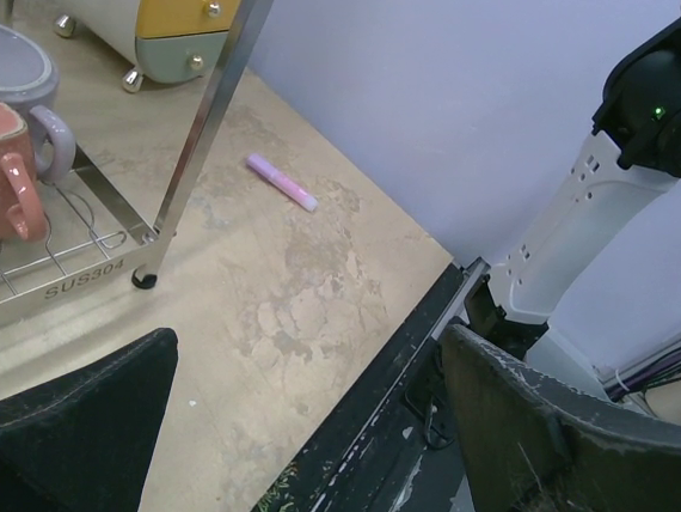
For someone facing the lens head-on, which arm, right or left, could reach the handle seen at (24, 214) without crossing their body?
Right.
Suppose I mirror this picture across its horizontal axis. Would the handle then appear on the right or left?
Left.
